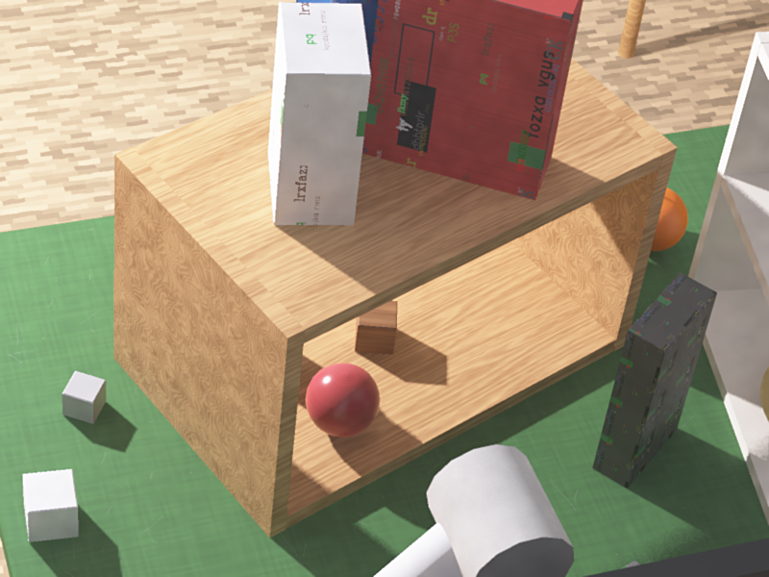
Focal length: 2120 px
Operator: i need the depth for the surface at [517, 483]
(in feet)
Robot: 4.2
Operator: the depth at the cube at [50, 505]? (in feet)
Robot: 5.9
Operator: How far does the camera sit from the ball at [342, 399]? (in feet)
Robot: 6.1
